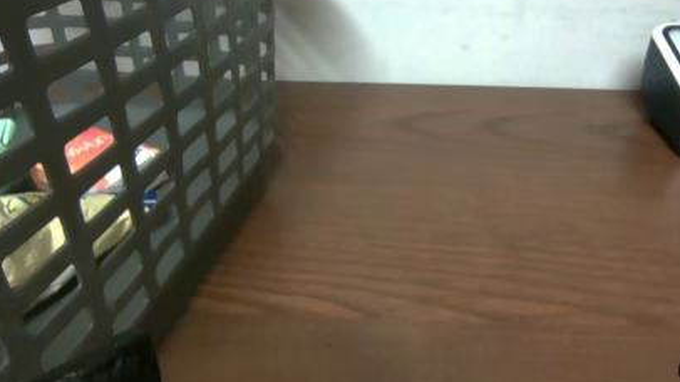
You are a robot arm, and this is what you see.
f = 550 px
The actual distance between the surface at (x=396, y=227) and the surface at (x=243, y=67) is close to 6 in.
The actual distance between the surface at (x=526, y=42) and the surface at (x=402, y=171) is close to 9 in.
The actual distance between the surface at (x=608, y=158) and the surface at (x=545, y=126) is close to 3 in.
Judging by eye, the surface at (x=558, y=54) is 21 in from the camera.
Along the camera's viewing axis, the surface at (x=545, y=126) is 20 in out.
The image puts the surface at (x=243, y=67) at a depth of 14 in.
The distance from the camera to the surface at (x=526, y=42) is 21 in.
